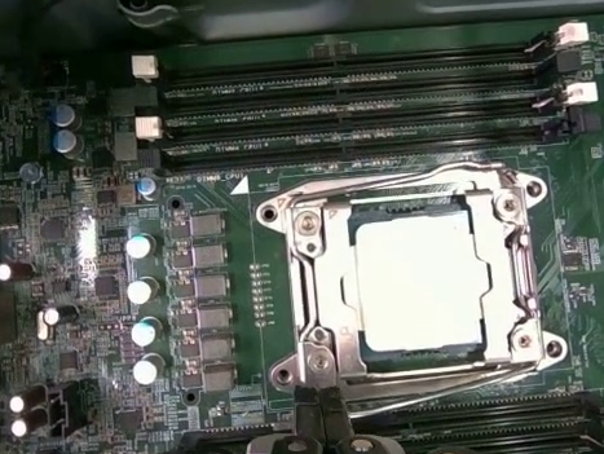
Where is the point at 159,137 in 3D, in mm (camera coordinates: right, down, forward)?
(-46, -29, 162)

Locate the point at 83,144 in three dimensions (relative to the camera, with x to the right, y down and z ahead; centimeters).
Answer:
(-7.7, -2.9, 17.7)

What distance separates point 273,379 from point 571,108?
0.443 ft

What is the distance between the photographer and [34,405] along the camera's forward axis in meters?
0.164

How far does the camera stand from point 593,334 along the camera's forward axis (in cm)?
18.2

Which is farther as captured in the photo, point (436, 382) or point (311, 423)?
point (436, 382)

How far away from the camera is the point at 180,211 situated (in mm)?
177

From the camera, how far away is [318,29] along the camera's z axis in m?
0.182

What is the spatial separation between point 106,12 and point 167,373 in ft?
0.394

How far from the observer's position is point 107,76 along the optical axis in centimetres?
17.8

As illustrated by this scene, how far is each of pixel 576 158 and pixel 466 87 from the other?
47 mm

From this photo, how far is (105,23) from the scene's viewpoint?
162 millimetres

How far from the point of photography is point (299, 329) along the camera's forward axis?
0.174 m

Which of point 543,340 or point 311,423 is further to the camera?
point 543,340

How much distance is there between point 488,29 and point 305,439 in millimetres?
153

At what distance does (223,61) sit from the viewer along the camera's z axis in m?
0.180

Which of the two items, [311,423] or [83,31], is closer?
[311,423]

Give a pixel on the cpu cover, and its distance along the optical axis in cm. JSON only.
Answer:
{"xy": [323, 278], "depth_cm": 17.3}
